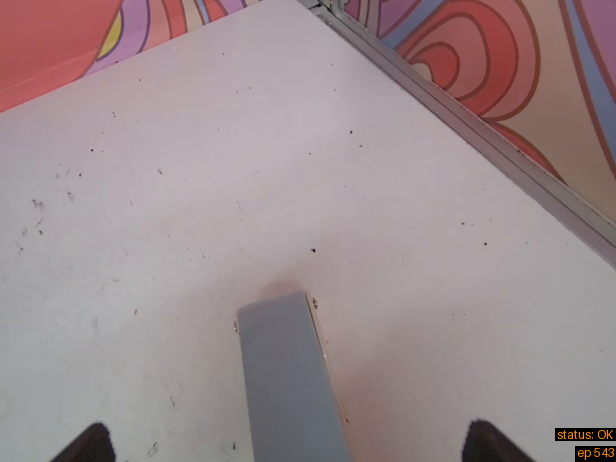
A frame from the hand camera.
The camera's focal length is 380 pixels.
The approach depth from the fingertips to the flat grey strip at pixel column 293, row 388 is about 1.5in.
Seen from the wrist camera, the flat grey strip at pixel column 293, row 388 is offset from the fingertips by 0.2in to the right.
